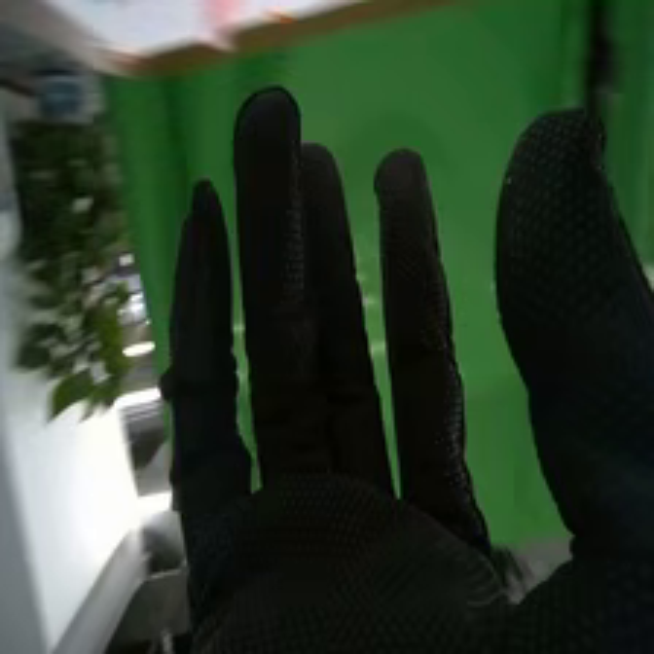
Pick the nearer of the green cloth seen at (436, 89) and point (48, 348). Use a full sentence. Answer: In the comparison between the green cloth seen at (436, 89) and point (48, 348), the closer to the camera is the green cloth seen at (436, 89).
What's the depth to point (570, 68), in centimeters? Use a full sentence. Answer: The distance between the lens and point (570, 68) is 115.9 cm.
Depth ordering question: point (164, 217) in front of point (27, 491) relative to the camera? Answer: yes
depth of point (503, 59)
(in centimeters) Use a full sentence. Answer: The camera sees point (503, 59) at a depth of 114.6 cm.
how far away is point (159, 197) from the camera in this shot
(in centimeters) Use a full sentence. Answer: Point (159, 197) sits 119.4 cm from the camera.
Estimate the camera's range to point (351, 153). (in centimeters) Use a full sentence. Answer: Looking through the camera, point (351, 153) is about 119.8 cm away.
